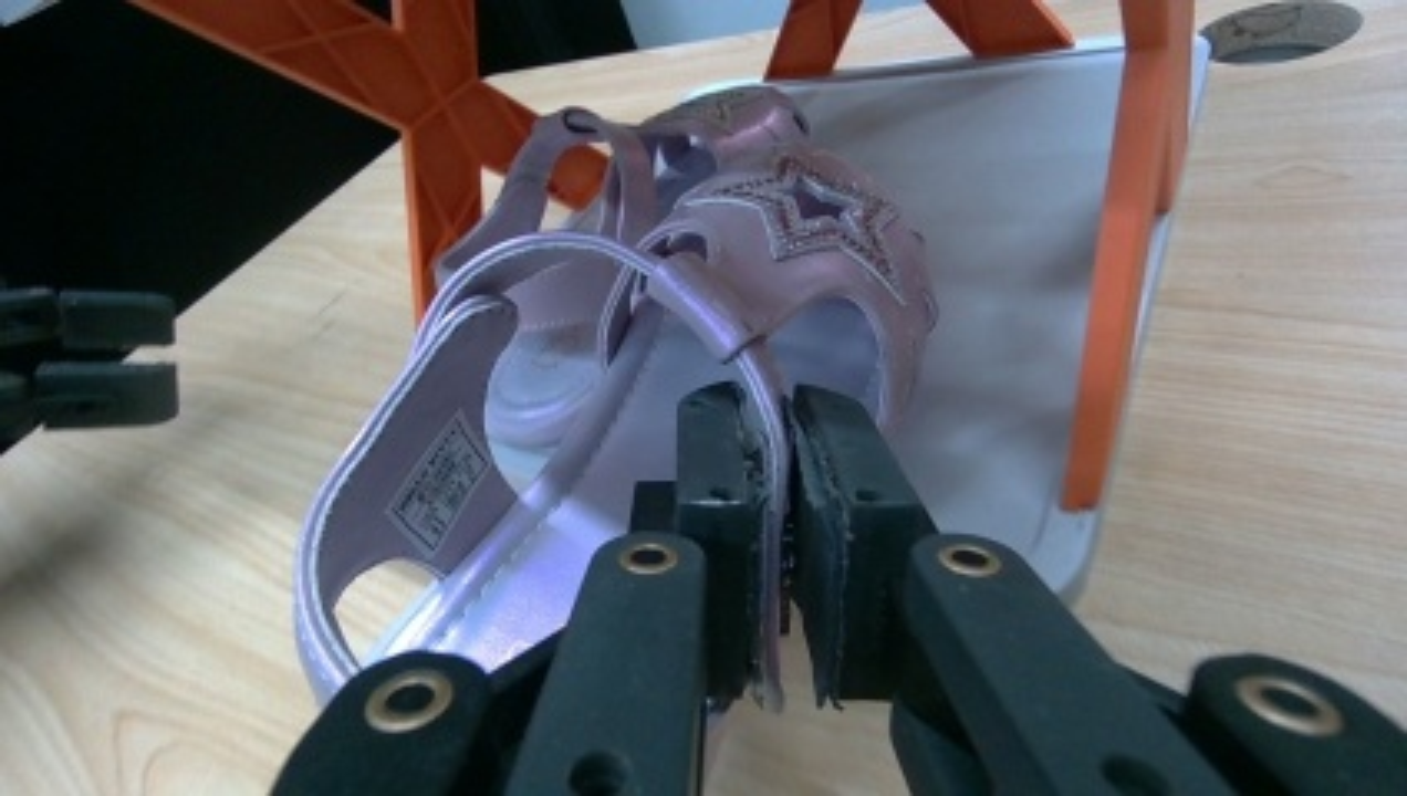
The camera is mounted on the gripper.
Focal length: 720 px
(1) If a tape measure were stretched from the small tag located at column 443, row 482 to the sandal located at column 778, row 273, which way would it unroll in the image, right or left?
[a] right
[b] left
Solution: [a]
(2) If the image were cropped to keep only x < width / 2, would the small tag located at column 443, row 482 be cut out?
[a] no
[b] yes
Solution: [a]
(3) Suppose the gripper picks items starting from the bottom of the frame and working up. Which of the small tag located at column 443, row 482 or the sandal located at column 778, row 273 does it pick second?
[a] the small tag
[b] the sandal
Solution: [b]
